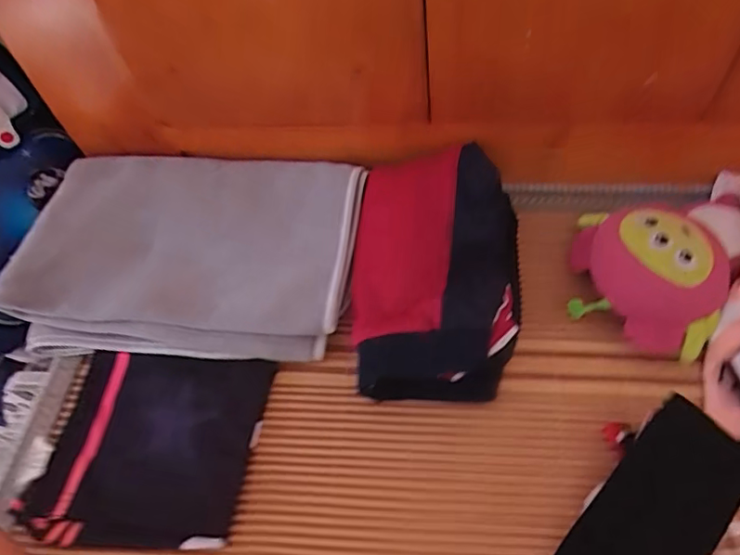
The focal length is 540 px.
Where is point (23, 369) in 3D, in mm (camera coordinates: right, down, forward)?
(-463, 126, 797)

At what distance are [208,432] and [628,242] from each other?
0.456m

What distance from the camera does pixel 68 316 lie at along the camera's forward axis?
0.615m

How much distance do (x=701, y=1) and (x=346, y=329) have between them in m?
0.470

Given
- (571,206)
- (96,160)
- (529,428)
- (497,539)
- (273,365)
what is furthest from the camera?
(96,160)

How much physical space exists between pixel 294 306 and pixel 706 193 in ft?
1.709

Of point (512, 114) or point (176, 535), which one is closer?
point (176, 535)

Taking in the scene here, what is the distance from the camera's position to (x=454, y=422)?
54.3cm

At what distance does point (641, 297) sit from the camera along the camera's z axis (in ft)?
1.731

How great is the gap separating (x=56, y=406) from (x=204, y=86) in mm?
399

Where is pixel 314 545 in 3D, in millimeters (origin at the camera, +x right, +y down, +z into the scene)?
(-50, 247, 508)

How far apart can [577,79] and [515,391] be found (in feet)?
1.057

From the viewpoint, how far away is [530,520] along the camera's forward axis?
1.598 feet

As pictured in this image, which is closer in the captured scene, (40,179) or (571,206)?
(571,206)

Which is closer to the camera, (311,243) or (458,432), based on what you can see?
(458,432)

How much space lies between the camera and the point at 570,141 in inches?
24.14

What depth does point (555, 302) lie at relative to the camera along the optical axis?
593 mm

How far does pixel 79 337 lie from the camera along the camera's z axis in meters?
0.621

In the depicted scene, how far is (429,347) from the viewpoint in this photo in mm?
529

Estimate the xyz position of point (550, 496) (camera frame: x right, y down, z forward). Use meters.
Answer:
(0.171, 0.207, 0.497)

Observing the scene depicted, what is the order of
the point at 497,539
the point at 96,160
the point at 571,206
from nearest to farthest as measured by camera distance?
the point at 497,539 → the point at 571,206 → the point at 96,160

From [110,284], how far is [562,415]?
50.6 cm

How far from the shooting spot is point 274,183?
2.271 feet
